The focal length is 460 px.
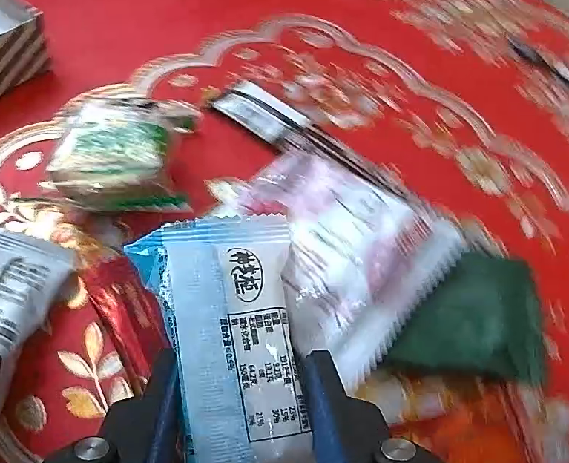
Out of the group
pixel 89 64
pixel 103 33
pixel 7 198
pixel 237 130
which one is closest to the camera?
pixel 7 198

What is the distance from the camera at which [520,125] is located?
24.3cm

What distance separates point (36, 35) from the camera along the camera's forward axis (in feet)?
0.685

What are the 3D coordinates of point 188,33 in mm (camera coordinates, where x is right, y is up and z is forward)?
(-57, 125, 263)

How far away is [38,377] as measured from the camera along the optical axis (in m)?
0.131

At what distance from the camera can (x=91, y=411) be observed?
0.128 meters

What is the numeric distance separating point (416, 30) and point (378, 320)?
245 millimetres

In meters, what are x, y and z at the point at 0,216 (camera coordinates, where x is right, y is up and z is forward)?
(-0.120, 0.008, 0.168)

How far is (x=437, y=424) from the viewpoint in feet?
0.382

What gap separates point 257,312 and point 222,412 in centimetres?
2.5

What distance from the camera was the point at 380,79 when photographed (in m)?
0.248

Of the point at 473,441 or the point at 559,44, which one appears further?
the point at 559,44

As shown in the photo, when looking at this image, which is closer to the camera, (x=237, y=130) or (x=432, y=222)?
(x=432, y=222)

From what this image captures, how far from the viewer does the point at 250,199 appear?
157 millimetres

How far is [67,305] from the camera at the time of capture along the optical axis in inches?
5.82

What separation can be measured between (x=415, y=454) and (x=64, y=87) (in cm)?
24.1

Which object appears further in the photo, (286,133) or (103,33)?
(103,33)

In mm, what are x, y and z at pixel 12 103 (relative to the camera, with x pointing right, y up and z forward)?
(-148, 73, 213)

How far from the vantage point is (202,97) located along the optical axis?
0.729ft

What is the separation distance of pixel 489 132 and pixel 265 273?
18.3cm

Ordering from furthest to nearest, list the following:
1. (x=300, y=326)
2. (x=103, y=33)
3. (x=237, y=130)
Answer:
(x=103, y=33) → (x=237, y=130) → (x=300, y=326)

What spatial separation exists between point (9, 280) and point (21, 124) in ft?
0.356

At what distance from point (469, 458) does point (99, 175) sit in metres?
0.151
